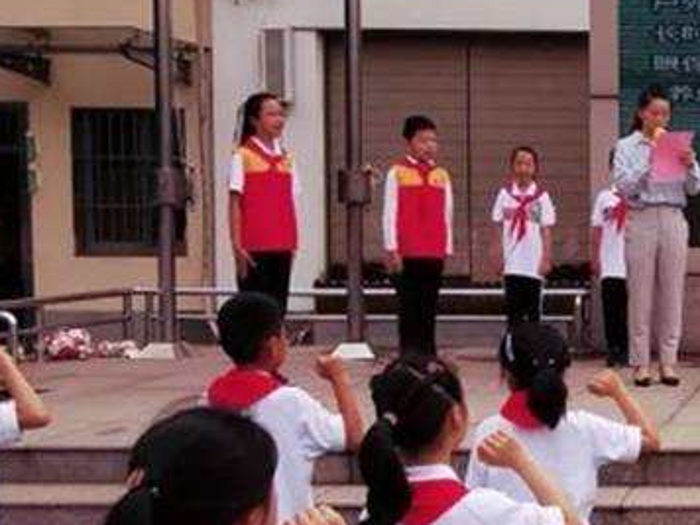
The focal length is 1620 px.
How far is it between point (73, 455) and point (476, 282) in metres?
9.54

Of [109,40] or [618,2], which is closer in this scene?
[618,2]

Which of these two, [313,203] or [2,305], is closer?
[2,305]

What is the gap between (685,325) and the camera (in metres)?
10.6

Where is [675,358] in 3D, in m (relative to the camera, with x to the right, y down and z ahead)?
(1.87, 0.55, 9.27)

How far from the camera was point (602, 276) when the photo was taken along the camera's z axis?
34.1ft

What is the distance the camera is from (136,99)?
1659cm

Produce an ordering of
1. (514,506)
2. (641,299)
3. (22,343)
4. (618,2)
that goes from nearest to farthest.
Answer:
(514,506), (641,299), (618,2), (22,343)

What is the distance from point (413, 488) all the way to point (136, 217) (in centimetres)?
1355

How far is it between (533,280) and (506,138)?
5.78 meters

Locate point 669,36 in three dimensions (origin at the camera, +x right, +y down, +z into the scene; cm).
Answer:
(204, -144, 1032)

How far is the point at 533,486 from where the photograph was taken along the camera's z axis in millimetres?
3500

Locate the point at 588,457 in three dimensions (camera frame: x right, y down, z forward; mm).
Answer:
(655, 533, 4422)

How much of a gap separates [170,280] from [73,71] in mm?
5886

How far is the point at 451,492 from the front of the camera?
11.3 ft

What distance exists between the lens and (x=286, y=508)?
449 centimetres

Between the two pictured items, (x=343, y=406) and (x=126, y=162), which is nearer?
(x=343, y=406)

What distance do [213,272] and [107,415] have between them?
832 centimetres

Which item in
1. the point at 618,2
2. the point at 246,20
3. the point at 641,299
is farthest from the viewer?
the point at 246,20

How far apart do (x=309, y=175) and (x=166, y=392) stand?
6.97 m

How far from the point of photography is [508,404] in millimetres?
4454

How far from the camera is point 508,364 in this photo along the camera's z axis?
4365 millimetres

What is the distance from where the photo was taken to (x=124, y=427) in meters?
7.55
